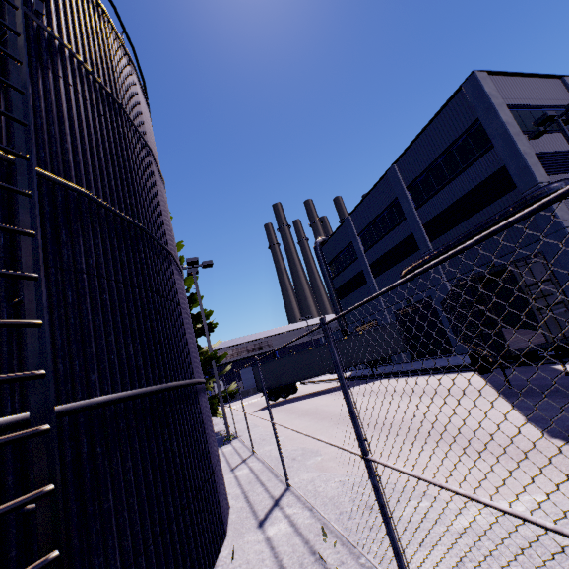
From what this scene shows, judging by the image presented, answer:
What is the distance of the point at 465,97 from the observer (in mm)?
18207

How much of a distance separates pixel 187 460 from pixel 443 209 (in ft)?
71.3

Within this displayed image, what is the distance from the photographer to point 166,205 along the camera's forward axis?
932 cm

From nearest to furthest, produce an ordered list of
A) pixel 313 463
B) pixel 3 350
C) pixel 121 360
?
pixel 3 350, pixel 121 360, pixel 313 463

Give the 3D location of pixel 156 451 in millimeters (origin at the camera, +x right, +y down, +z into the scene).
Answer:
(-1864, 2414, 4685)

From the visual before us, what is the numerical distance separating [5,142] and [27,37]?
2.29 m

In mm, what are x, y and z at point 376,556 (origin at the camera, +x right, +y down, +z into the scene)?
(1245, 3662, 4358)

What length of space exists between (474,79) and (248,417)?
86.8 feet

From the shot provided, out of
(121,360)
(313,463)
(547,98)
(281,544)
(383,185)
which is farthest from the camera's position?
(383,185)

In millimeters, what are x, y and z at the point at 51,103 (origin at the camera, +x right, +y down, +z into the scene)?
(-3618, -2818, 4855)

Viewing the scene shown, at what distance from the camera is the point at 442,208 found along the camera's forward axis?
2129 cm

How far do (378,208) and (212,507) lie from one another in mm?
26044

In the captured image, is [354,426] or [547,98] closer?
[354,426]

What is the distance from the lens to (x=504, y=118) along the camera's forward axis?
16452 millimetres

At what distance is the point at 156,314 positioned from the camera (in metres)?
5.80

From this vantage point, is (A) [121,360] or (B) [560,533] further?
(A) [121,360]

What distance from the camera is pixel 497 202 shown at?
17.7 m

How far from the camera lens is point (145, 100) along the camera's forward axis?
33.3ft

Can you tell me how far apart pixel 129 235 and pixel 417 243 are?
22343mm

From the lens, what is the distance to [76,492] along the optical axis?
134 inches

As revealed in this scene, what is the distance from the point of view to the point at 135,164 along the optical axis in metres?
6.90

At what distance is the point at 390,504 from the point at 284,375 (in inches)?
903

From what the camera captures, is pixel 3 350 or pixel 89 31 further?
pixel 89 31
